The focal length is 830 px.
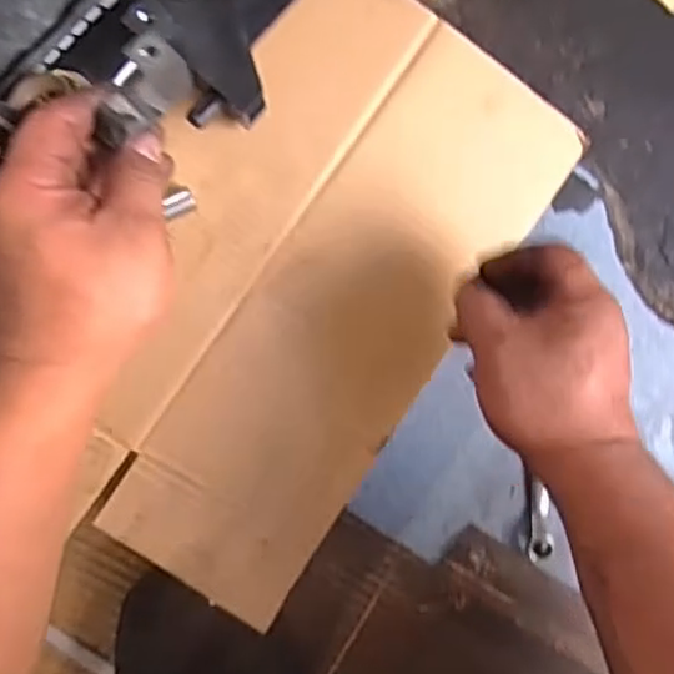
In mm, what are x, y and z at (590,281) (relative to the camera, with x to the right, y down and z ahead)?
(123, -28, 395)

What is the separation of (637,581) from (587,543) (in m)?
0.028

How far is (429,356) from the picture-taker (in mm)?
491

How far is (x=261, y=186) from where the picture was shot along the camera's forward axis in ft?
1.547

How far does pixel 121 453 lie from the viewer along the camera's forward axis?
476mm

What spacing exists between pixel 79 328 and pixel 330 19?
236 millimetres

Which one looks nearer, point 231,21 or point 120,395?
point 231,21

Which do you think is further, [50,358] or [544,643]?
[544,643]

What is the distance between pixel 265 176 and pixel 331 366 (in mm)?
117

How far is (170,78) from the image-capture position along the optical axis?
1.284ft

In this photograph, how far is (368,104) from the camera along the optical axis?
469 mm

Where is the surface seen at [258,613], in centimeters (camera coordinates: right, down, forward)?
(-4.4, 15.6, 49.8)

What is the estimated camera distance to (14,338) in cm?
34.1

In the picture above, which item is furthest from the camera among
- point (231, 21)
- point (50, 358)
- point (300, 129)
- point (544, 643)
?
point (544, 643)

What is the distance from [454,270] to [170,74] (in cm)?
19.4

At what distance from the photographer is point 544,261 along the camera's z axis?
0.408m

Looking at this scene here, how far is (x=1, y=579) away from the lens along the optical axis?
328 millimetres

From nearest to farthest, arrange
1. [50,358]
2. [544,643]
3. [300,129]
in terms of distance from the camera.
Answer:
1. [50,358]
2. [300,129]
3. [544,643]

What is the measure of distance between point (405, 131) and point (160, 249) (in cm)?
18.0

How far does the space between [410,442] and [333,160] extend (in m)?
0.207

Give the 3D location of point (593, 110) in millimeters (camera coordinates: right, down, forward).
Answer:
(187, -166, 581)

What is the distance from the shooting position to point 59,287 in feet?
1.107

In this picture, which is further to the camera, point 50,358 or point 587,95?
point 587,95
